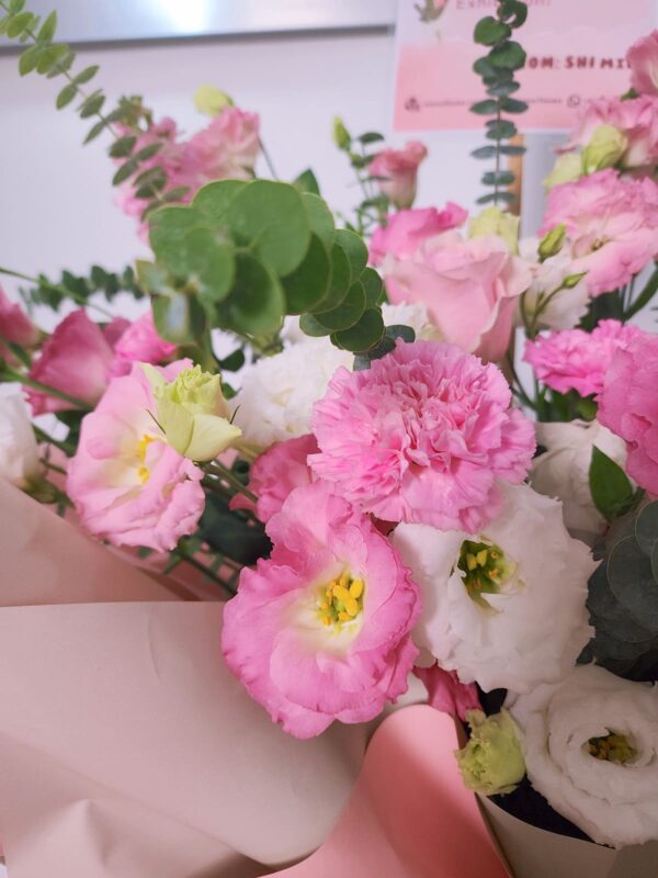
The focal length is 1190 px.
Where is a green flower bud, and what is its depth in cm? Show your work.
Location: (193, 413)
Opposite edges: (148, 366), (219, 453)
Size in pixels = √((219 − 148)² + (453 − 366)²) = 112 px
Physical size ≈ 3.4 cm
Depth = focal length × physical size ÷ size in pixels = 1190 × 3.4 ÷ 112 = 36.1 cm
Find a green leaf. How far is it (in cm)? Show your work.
Location: (271, 224)
Opposite edges: (247, 183), (297, 265)
Size in pixels = √((297 − 247)² + (265 − 183)²) = 96 px
Physical size ≈ 2.3 cm
Depth = focal length × physical size ÷ size in pixels = 1190 × 2.3 ÷ 96 = 28.5 cm
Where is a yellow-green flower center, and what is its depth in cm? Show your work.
Location: (484, 569)
Opposite edges: (469, 540), (496, 593)
Size in pixels = √((496 − 469)² + (593 − 540)²) = 59 px
Physical size ≈ 1.9 cm
Depth = focal length × physical size ÷ size in pixels = 1190 × 1.9 ÷ 59 = 38.3 cm
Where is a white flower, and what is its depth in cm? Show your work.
Location: (502, 595)
Opposite edges: (458, 531), (546, 680)
Size in pixels = √((546 − 458)² + (680 − 531)²) = 173 px
Physical size ≈ 5.4 cm
Depth = focal length × physical size ÷ size in pixels = 1190 × 5.4 ÷ 173 = 37.1 cm
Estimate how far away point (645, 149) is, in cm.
54.2
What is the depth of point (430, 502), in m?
0.329
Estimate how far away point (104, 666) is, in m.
0.416
